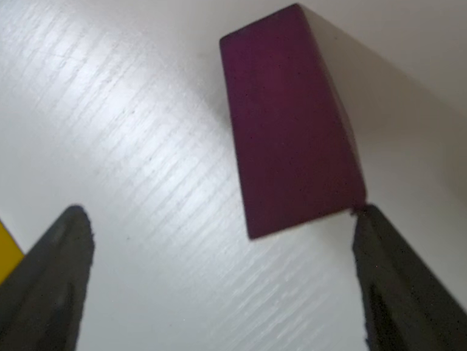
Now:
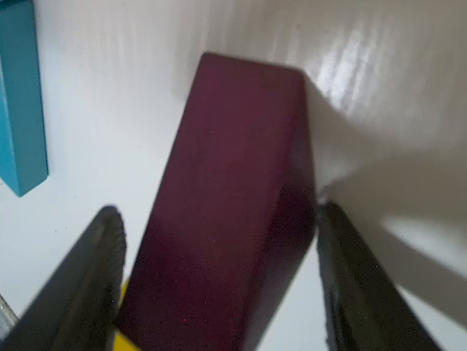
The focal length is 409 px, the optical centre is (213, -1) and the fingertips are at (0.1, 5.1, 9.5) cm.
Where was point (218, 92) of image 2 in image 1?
[258, 60]
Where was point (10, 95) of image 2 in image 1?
out of view
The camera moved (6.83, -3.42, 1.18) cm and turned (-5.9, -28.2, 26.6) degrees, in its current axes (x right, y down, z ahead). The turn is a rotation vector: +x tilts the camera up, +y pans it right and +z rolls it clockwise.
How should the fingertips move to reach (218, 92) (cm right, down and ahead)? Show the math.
Match in image 1: (258, 60)
Lens distortion: small
Corrected for the turn = (258, 60) rotated by (5.9, 28.2, -26.6) degrees = (504, -59)
Parallax in x = 504 - 218 = 286 px
Pixels from centre = 504 - 213 = 291 px
Depth = (focal length * move right - pixels from centre * move ahead) / parallax = (409 * 6.83 - 291 * 1.18) / 286 = (2793.47 - 343.38) / 286 = 2450.09 / 286 = 8.6 cm
Right of the camera = (x - centre x) * depth / focal length = (218 - 213) * 8.6 / 409 = 0.1 cm
Down from the camera = (y - centre y) * depth / focal length = (92 - (-1)) * 8.6 / 409 = 2.0 cm
From the fingertips = (right, down, depth) - fingertips = (0.1, 2.0, 8.6) - (0.1, 5.1, 9.5) = (0.0, -3.1, -0.9) cm
Would the fingertips close on that exact spot? no
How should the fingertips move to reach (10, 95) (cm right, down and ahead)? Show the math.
Match in image 1: out of view, so can't triangulate
Estimated depth ~ 15.3 cm
Right of the camera ~ -7.7 cm
Down from the camera ~ 3.4 cm
From the fingertips = (right, down, depth) - fingertips = (-7.7, 3.4, 15.3) - (0.1, 5.1, 9.5) = (-7.8, -1.7, 5.8) cm
Would the fingertips close on that exact spot? no
